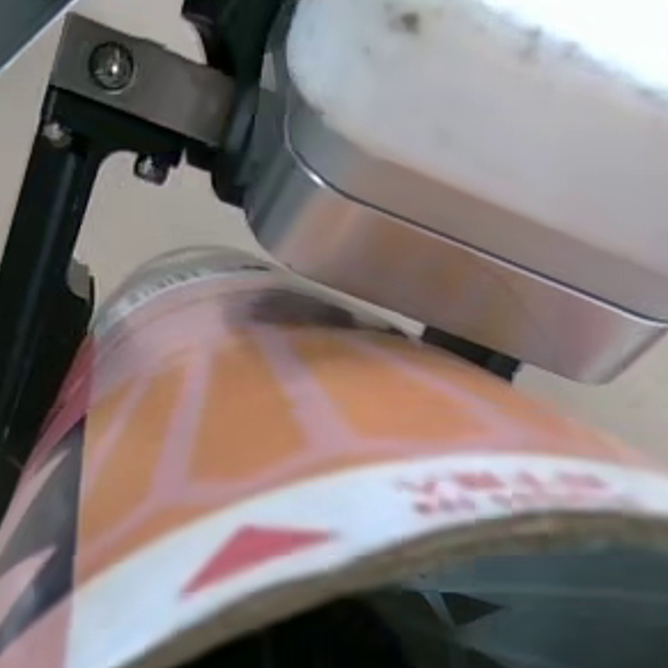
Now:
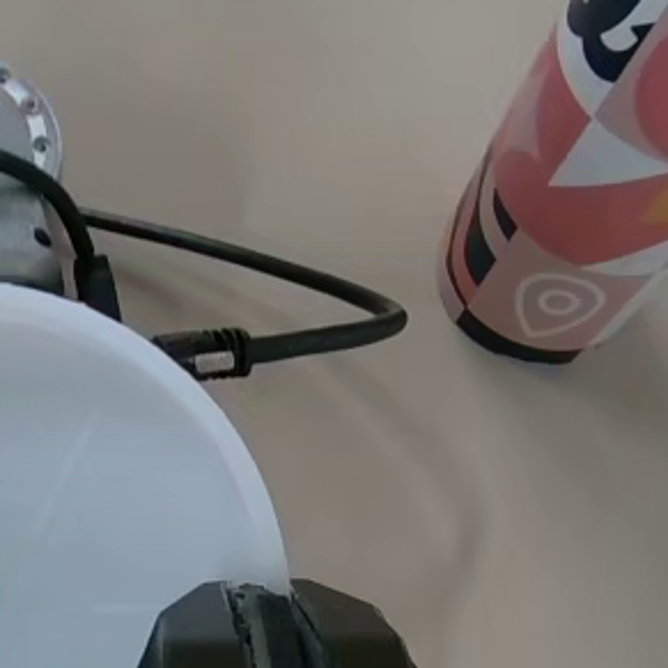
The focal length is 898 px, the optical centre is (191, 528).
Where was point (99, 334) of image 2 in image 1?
moved
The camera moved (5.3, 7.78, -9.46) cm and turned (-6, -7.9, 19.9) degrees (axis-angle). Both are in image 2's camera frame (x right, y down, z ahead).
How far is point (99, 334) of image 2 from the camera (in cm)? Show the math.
Match in image 1: it moved, so can't triangulate
Estimated depth ≈ 9.9 cm
